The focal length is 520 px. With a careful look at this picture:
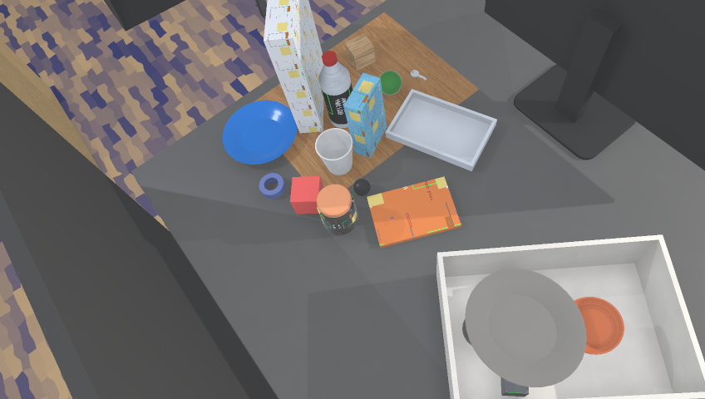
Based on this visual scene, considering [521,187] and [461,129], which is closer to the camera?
[521,187]

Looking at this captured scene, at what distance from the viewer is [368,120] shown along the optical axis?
1.065m

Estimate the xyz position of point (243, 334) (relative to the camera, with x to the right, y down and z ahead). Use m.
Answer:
(-0.215, 0.266, 1.025)

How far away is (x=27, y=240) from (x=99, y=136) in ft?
6.661

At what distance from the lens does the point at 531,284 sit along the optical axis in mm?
923

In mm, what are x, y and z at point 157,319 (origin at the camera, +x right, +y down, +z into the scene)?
(-298, 184, 796)

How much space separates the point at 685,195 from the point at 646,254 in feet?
0.652

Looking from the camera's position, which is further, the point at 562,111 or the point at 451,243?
the point at 562,111

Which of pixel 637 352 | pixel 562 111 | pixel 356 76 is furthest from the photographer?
pixel 356 76

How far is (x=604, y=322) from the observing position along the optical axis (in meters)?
0.886

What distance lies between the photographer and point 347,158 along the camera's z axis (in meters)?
1.097

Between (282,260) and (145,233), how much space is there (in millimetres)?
331

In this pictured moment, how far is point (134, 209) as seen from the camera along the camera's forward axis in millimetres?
1238

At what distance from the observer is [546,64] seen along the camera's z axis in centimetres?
121.8

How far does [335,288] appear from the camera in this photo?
1.042 metres

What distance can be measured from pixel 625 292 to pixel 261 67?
192.3cm

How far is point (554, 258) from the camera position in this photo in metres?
0.949
